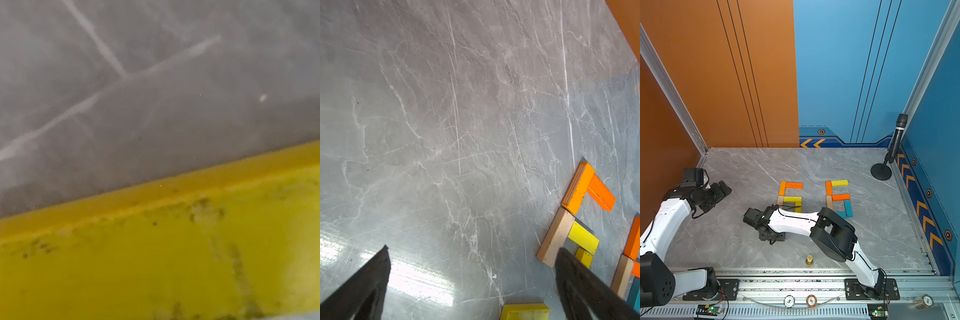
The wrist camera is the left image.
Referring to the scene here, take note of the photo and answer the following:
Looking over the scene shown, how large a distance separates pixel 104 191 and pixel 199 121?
0.027 metres

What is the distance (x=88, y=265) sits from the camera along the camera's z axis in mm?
75

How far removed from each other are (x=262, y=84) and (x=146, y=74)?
0.99 inches

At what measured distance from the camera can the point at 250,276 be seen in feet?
0.252

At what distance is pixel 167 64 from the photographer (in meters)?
0.083

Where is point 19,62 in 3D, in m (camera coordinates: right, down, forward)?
(-0.031, -0.020, 0.081)

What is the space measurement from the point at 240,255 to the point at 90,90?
0.148 feet

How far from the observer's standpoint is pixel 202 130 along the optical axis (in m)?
0.086

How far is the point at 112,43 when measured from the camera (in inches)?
3.18

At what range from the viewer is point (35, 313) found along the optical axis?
0.250 feet

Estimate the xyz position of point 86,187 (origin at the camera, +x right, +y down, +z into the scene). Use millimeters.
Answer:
(-18, 6, 88)

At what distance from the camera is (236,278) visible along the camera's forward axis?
77mm

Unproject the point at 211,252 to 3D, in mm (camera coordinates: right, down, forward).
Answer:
(10, 17, 75)

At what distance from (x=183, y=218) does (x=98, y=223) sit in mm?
16

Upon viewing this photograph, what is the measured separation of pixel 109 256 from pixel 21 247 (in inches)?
0.69

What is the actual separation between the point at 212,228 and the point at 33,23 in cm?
5.5

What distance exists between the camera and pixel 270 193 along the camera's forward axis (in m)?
0.073

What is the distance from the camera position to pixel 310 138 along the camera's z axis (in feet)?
0.289
